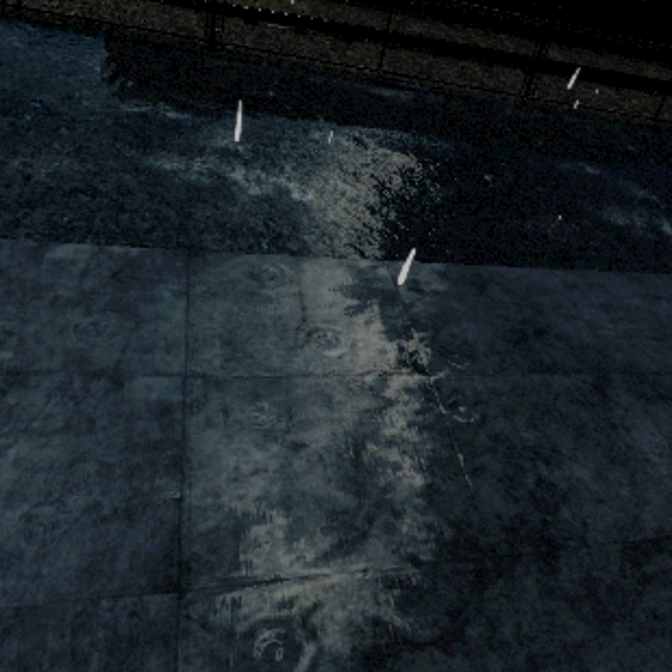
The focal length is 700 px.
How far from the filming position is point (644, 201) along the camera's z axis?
7510 mm

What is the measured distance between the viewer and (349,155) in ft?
23.1

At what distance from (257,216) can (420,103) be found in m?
3.48

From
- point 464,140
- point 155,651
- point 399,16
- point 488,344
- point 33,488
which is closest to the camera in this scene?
point 155,651

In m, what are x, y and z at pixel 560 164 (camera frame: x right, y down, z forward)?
(2.66, -2.05, 7.80)

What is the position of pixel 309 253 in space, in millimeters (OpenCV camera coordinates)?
(-186, -715, 5880)

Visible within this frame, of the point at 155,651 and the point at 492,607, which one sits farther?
the point at 492,607

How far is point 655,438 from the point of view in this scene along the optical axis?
13.3 feet

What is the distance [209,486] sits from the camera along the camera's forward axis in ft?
11.1

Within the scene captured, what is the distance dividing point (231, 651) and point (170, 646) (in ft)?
0.73

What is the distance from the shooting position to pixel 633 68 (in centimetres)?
1154

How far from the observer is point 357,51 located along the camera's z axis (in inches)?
363

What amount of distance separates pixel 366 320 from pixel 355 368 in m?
0.49

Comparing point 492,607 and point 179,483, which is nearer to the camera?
point 492,607

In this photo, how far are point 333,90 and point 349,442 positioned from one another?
578 centimetres

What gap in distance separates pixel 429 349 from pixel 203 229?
95.5 inches

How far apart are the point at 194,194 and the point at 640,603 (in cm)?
472

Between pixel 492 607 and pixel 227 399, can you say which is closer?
pixel 492 607

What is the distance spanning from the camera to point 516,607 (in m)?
3.08

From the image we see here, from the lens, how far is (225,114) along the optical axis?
23.9 feet

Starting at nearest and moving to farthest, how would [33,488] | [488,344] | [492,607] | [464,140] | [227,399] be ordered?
1. [492,607]
2. [33,488]
3. [227,399]
4. [488,344]
5. [464,140]

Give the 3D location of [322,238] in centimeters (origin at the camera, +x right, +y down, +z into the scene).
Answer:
(-8, -87, 606)

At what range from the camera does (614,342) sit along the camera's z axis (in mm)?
4770
